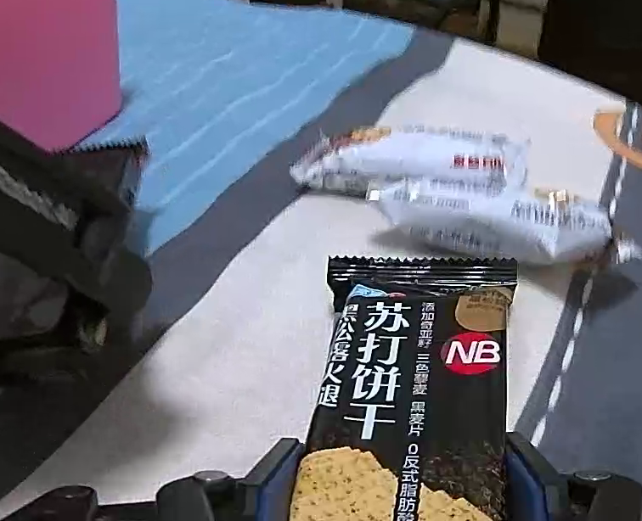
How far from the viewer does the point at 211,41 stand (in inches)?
15.53

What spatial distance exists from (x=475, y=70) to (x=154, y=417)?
10.58 inches

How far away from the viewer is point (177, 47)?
1.286ft

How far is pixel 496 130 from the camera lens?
0.295 metres

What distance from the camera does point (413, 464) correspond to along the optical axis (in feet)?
0.407

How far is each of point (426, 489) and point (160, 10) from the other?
439mm

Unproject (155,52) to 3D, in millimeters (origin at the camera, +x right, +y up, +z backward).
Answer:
(-109, 136, -390)

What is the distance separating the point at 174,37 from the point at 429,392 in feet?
1.137

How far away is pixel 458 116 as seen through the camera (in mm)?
305

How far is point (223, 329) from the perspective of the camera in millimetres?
206

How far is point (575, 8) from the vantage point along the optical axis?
1.186 metres

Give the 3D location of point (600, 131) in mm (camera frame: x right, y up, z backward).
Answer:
(141, 68, -298)

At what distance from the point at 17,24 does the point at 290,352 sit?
20.5cm

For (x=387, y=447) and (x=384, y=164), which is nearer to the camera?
(x=387, y=447)

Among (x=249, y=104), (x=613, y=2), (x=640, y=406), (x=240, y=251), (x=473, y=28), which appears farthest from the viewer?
(x=473, y=28)

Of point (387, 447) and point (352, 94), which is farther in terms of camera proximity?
point (352, 94)

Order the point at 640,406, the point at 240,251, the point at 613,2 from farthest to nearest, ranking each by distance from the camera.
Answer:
the point at 613,2
the point at 240,251
the point at 640,406

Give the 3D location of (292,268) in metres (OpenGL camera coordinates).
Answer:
(-0.010, -0.003, -0.227)

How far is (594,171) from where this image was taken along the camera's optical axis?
0.268 m

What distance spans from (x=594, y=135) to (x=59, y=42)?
27.3cm

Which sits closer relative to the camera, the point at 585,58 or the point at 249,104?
the point at 249,104

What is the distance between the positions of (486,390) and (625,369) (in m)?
0.069

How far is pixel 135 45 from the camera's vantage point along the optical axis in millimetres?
402
